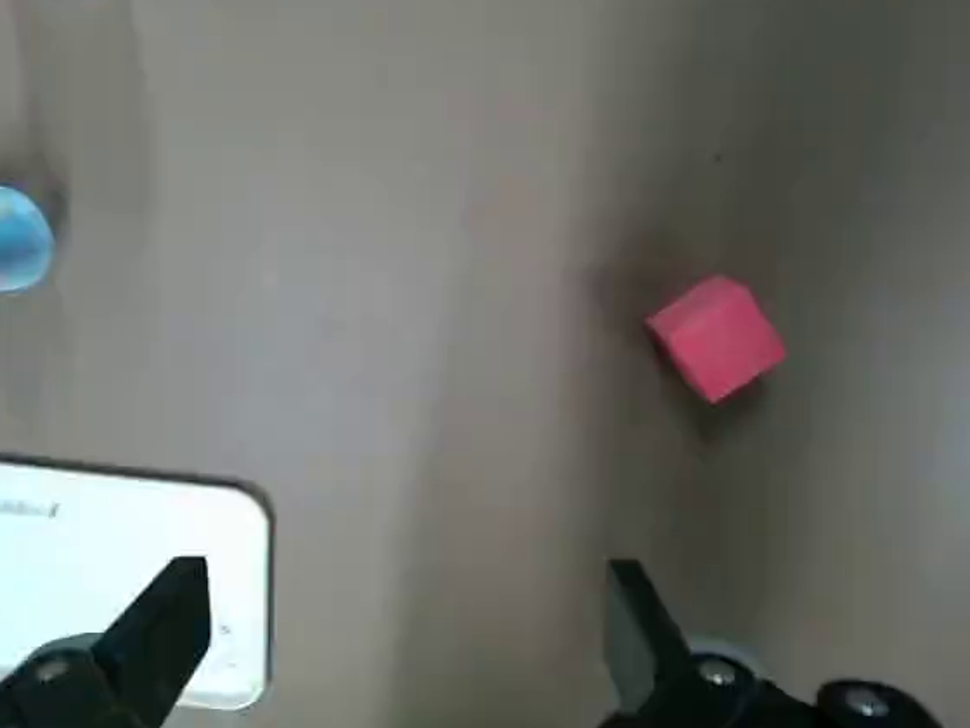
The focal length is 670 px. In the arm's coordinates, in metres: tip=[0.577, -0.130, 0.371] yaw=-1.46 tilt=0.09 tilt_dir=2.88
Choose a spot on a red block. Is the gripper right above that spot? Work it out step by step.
Red block: pixel (714, 331)
Spot straight below the gripper: (459, 314)
Offset right in the image ≈ 0.177 m
Offset up in the image ≈ -0.002 m
Image right, in the arm's axes = (cos(yaw), sin(yaw)) = (cos(-1.46), sin(-1.46)) = (0.111, -0.994)
Image up, in the arm's axes = (-sin(yaw), cos(yaw)) = (0.994, 0.111)
Move = offset right · image right + offset up · image up = 0.177 · (0.111, -0.994) + (-0.002) · (0.994, 0.111) = (0.018, -0.176) m
Goal = tip + move = (0.577, -0.130) + (0.018, -0.176) = (0.595, -0.306) m
Length of the move = √(0.018² + (-0.176)²) = 0.177 m
Lined up (within 0.02 m)? 0.177 ≥ 0.02, so no
